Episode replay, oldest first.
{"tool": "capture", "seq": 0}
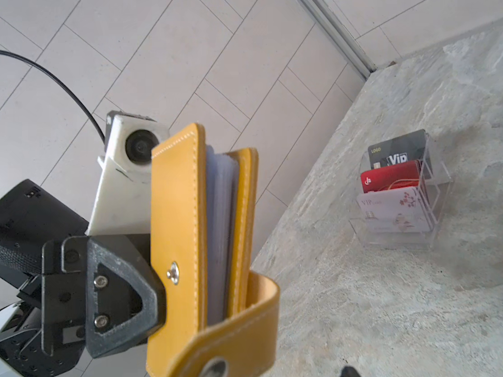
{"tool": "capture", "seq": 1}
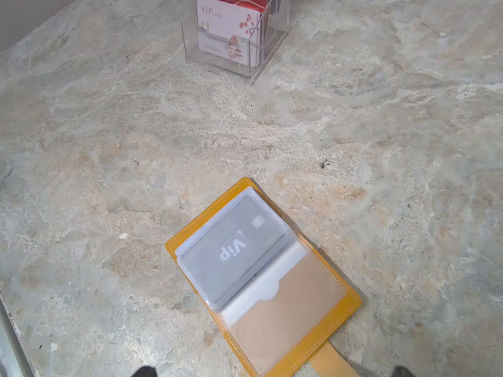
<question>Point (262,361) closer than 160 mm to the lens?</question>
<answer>no</answer>
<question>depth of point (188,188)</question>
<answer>332 mm</answer>
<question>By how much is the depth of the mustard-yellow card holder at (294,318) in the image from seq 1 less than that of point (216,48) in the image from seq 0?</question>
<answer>452 mm</answer>
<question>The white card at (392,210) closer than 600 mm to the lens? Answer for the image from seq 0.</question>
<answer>yes</answer>
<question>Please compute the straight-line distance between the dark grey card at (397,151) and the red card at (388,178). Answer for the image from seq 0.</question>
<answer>36 mm</answer>
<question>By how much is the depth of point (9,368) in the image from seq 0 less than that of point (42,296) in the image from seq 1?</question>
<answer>45 mm</answer>
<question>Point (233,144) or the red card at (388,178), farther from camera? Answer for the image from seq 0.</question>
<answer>point (233,144)</answer>
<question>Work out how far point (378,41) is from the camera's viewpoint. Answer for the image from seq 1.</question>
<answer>370 mm</answer>
